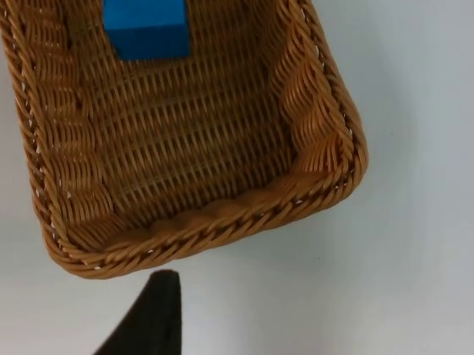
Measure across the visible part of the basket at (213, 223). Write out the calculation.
True size ≈ 19.1 cm
Edges: (19, 119), (329, 50)
Size in the image = √((329 − 19)² + (119 − 50)²) = 318 px
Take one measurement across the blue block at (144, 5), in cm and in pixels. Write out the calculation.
True size ≈ 5.0 cm
Edges: (102, 10), (184, 2)
Size in the image = √((184 − 102)² + (10 − 2)²) = 82 px
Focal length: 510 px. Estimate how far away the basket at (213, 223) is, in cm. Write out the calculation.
Distance = focal length × true size / size in the image = 510 × 19.1 / 318 = 30.6 cm
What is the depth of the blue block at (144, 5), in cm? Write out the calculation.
Distance = focal length × true size / size in the image = 510 × 5.0 / 82 = 31.1 cm
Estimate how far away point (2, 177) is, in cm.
36.8
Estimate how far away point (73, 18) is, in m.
0.377
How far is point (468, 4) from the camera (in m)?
0.378
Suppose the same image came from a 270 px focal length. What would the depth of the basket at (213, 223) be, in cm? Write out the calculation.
Distance = focal length × true size / size in the image = 270 × 19.1 / 318 = 16.2 cm
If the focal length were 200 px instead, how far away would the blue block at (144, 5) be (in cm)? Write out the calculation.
Distance = focal length × true size / size in the image = 200 × 5.0 / 82 = 12.2 cm
